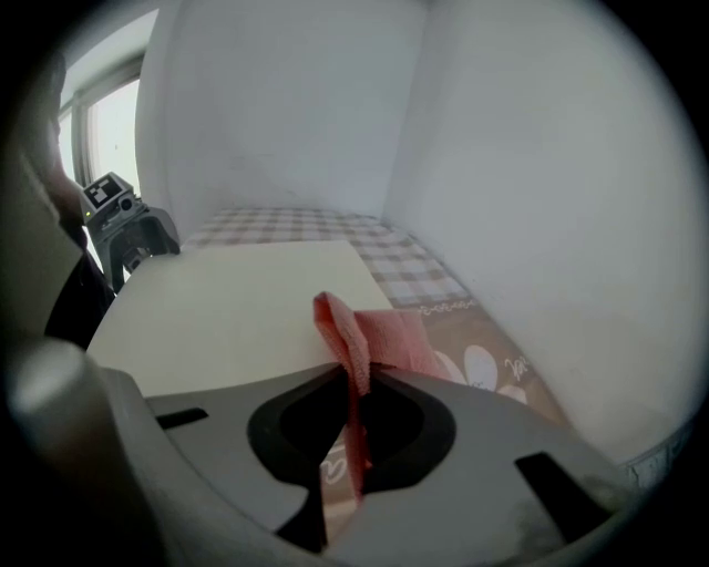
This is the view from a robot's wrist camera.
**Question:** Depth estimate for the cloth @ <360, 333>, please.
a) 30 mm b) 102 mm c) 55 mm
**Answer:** b

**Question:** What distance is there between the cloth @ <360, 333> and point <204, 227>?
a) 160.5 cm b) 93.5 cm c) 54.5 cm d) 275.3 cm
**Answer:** c

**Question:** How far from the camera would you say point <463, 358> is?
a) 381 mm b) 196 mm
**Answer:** b

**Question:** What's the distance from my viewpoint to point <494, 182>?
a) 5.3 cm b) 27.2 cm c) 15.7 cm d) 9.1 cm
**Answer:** b

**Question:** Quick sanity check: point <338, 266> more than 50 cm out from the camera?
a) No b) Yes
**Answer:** a

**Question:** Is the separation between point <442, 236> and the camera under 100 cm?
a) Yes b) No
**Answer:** a

